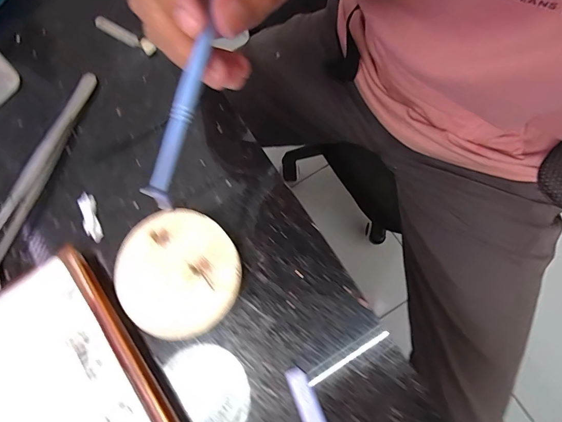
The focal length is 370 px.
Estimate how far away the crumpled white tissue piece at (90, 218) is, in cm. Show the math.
Edges: (84, 192), (96, 243)
Real span ~ 3.3 cm
Apparent span = sqrt((96 - 84)**2 + (243 - 192)**2) = 52 px
Distance = focal length * real span / apparent span = 370 * 3.3 / 52 = 23.5 cm
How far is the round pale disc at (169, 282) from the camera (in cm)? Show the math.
Edges: (178, 208), (178, 341)
Real span ~ 7.6 cm
Apparent span = 341 - 208 = 133 px
Distance = focal length * real span / apparent span = 370 * 7.6 / 133 = 21.1 cm
